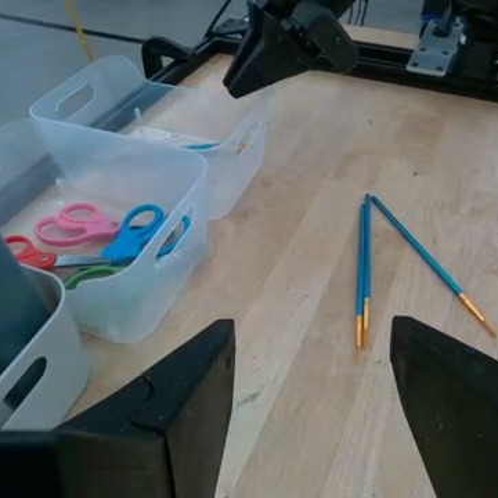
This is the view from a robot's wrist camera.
Prompt: What's the camera depth reading for the red scissors @ (72, 262)? Roughly is fine.
Response: 365 millimeters

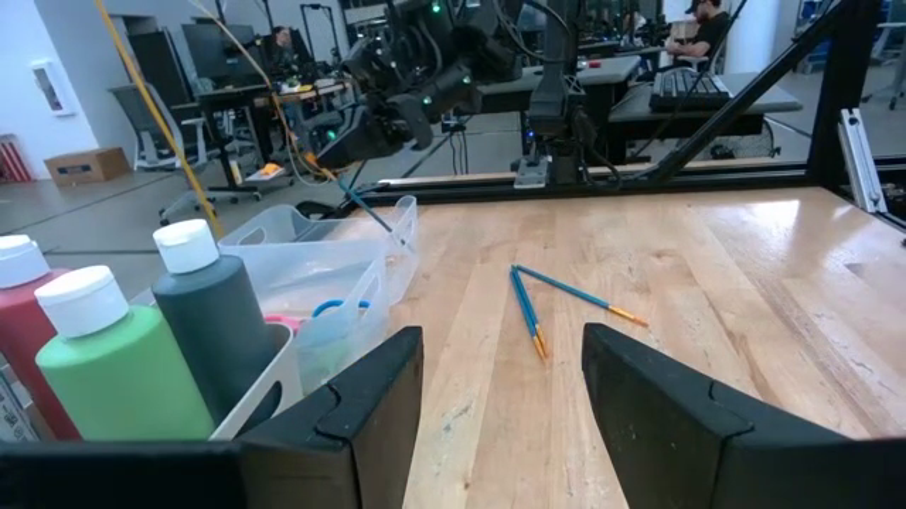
Prompt: What's the camera depth reading for the green bottle? Roughly is fine.
Response: 193 millimeters

